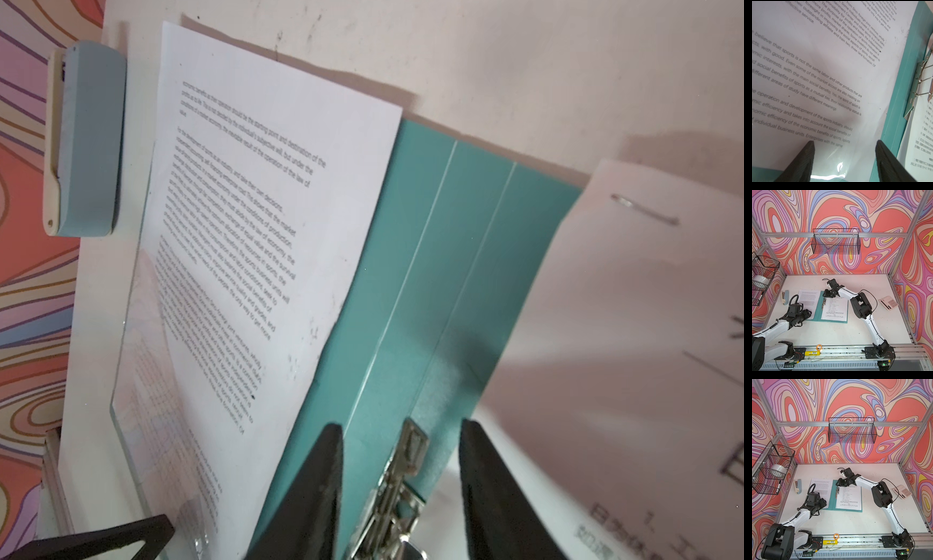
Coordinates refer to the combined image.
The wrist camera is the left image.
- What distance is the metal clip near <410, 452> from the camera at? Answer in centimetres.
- Approx. 11.9 centimetres.
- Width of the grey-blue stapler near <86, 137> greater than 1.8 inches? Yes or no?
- Yes.
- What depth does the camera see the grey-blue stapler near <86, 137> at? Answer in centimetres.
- Approx. 29.0 centimetres.
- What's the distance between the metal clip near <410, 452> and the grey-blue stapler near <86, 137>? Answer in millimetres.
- Approx. 336 millimetres.
